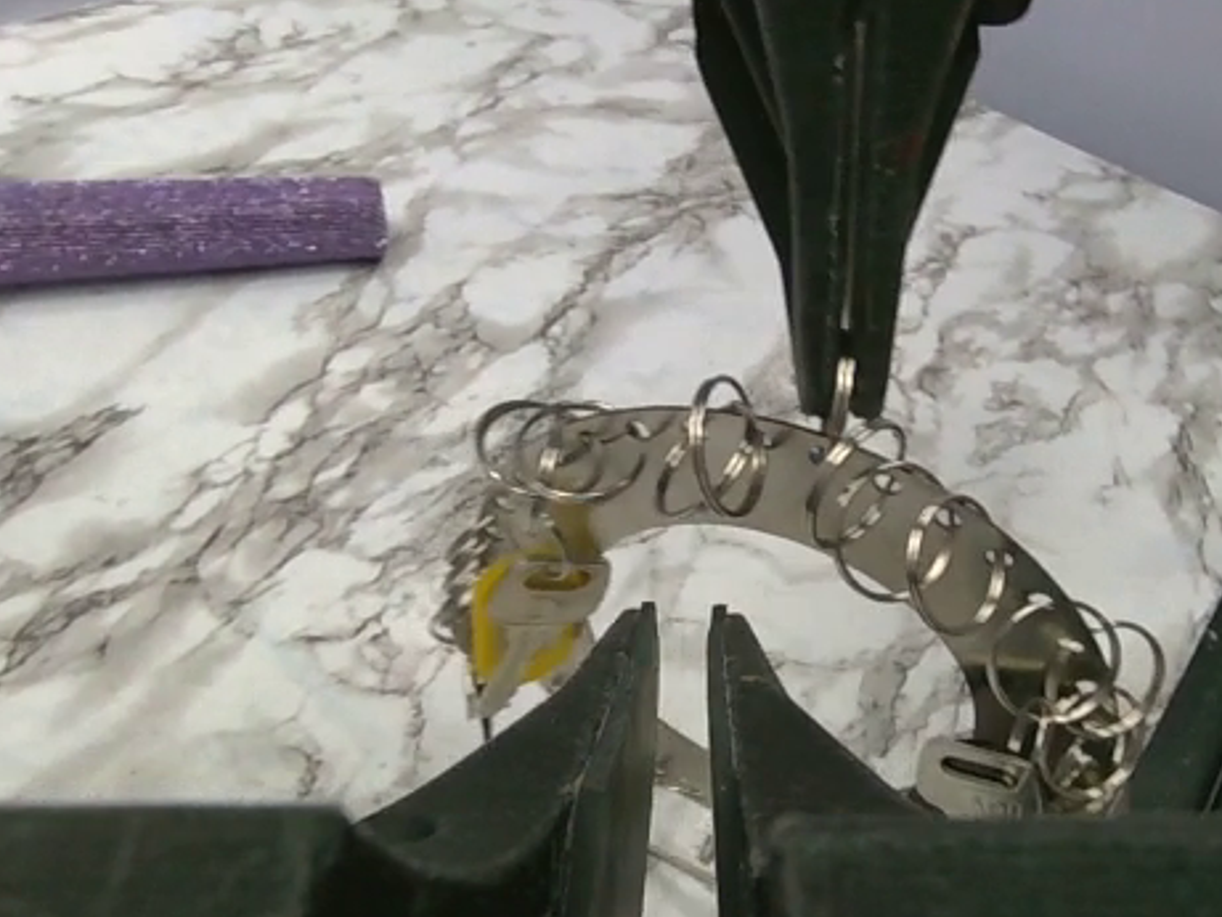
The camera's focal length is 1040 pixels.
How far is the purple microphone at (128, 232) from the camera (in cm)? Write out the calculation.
Actual span: about 3.9 cm
Edge pixels: (125, 181), (131, 277)
Span in the image = sqrt((131 - 125)^2 + (277 - 181)^2) = 96 px
Depth = focal length * actual span / span in the image = 1040 * 3.9 / 96 = 42.2 cm
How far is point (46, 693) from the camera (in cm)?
31.7
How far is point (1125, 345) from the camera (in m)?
0.535
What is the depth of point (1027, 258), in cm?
58.0
